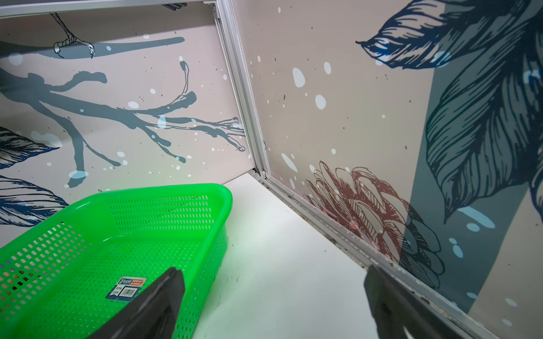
what depth is point [207, 225] at
[mm]
=> 380 mm
Guess how far point [273, 251] is from the lens. [mm]
=> 328 mm
How do point [177, 72] and point [82, 39] compare, which is closer to the camera?
=> point [82, 39]
How far does the camera sit from point [150, 199] (mm)?
=> 386 mm
In terms of depth, which comes first from the camera: point [192, 23] or point [340, 313]?
=> point [340, 313]
how far away is point [340, 313] from point [150, 199]
[mm]
=> 380 mm
How far is it from point [192, 23] over to point [177, 72] (mm)?
=> 113 mm
